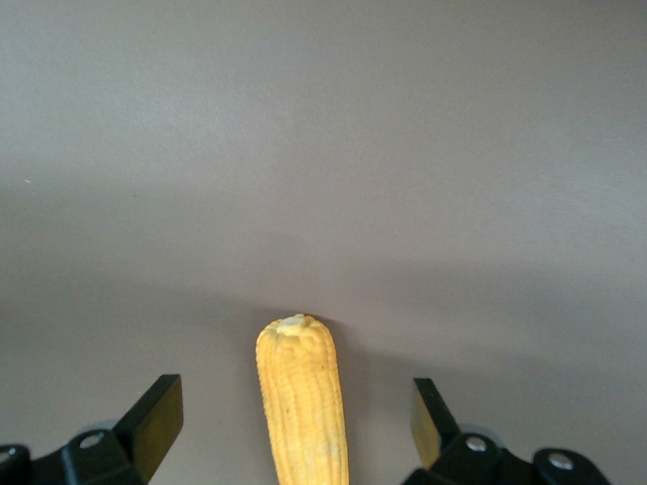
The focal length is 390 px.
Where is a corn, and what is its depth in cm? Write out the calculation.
Pixel: (295, 348)
Edges: (264, 407), (341, 396)
Span in the image = √((341 − 264)² + (407 − 396)²) = 78 px
Actual span ≈ 4.9 cm
Distance = focal length × actual span / span in the image = 390 × 4.9 / 78 = 24.5 cm
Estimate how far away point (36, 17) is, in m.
0.262
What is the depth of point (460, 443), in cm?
10.4
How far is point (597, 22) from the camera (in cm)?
22.7
